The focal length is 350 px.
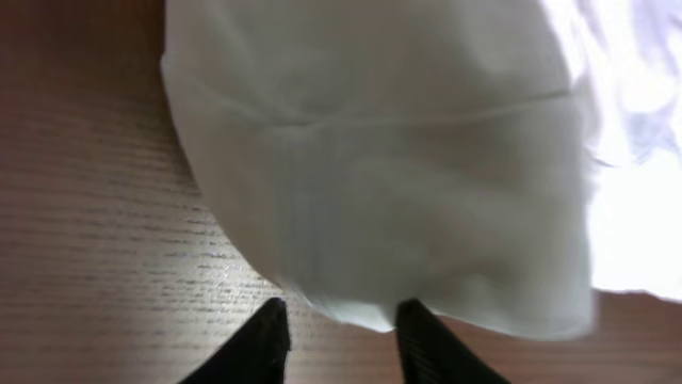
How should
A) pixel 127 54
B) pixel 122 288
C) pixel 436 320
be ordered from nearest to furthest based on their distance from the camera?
1. pixel 436 320
2. pixel 127 54
3. pixel 122 288

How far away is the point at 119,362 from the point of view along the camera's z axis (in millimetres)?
130

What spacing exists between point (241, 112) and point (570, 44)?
13.5 cm

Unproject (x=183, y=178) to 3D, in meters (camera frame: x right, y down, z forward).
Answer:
(-0.053, -0.005, 0.115)

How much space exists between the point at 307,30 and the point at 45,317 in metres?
0.13

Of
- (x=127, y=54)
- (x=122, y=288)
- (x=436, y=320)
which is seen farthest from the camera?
(x=122, y=288)

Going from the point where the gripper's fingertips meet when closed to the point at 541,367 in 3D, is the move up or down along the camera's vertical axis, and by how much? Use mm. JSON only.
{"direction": "down", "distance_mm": 73}

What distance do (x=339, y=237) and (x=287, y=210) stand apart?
2.1 centimetres

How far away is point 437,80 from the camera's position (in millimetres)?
126

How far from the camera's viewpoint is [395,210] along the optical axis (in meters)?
0.13

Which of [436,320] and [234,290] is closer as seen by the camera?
[436,320]

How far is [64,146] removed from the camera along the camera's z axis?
102 millimetres

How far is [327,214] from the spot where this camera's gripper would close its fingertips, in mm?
40

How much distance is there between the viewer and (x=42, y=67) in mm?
94

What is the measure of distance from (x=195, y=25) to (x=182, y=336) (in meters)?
0.11

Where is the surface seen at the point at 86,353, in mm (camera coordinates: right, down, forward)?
(-94, 59, 125)

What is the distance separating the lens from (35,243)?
10.8cm

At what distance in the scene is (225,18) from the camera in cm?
10.3

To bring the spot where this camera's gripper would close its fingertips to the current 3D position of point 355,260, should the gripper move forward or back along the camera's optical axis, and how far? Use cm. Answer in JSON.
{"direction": "forward", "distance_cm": 3.3}

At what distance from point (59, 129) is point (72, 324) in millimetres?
69

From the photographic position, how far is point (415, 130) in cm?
13.0

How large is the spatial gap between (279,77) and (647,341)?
292 millimetres

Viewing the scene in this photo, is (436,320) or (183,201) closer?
(436,320)

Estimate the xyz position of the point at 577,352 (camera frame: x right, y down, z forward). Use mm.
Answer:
(146, 100, 214)

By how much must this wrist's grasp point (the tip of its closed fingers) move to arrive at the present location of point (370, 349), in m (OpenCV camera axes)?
(0.014, 0.041, 0.069)

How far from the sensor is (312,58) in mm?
113

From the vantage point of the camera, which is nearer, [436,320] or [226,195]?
[436,320]
